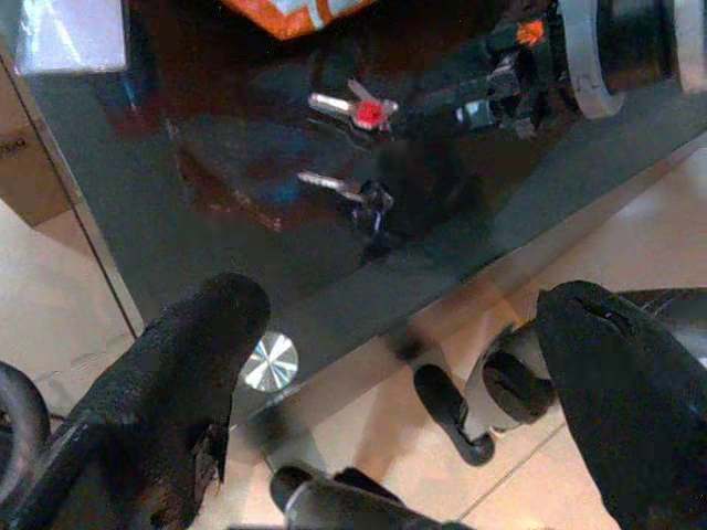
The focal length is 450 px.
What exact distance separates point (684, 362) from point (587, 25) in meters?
0.155

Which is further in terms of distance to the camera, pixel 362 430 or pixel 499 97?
pixel 362 430

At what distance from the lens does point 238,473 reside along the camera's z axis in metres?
0.692

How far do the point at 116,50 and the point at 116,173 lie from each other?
0.286 ft

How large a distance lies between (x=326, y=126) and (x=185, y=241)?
0.110m

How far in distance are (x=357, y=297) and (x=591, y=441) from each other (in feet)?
0.536

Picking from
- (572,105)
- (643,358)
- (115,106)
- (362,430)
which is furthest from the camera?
(362,430)

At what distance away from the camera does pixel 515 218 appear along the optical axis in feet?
0.877

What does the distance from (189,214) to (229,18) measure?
0.501 ft

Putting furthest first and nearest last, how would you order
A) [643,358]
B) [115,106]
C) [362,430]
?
[362,430]
[115,106]
[643,358]

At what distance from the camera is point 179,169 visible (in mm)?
250

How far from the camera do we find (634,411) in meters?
0.068

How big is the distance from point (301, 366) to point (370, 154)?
0.132 meters

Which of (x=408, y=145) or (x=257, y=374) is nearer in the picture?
(x=257, y=374)

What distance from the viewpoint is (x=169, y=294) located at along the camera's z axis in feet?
0.729

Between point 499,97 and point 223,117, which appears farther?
point 223,117

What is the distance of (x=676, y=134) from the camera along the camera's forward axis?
30.9cm

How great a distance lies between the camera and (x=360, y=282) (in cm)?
24.0

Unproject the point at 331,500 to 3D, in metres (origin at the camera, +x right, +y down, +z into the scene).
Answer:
(-0.017, 0.172, 0.331)

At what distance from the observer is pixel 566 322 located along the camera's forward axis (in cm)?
8.9

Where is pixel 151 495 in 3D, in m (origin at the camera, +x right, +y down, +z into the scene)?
(-0.028, 0.031, 0.061)

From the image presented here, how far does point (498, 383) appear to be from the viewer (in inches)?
17.58

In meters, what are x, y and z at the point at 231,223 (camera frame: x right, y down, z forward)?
(-0.067, -0.025, 0.242)
